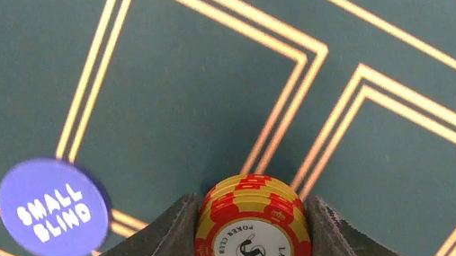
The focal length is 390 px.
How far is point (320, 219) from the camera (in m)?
0.121
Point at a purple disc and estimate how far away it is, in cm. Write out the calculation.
Position in the image: (52, 205)
Endpoints: (11, 168), (93, 249)
Size in the image = √((93 − 11)² + (249 − 168)²) = 115 px
Actual size ≈ 4.7 cm
Distance from the camera = focal length × actual size / size in the image = 390 × 4.7 / 115 = 15.9 cm
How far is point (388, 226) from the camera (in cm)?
16.4
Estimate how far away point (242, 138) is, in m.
0.153
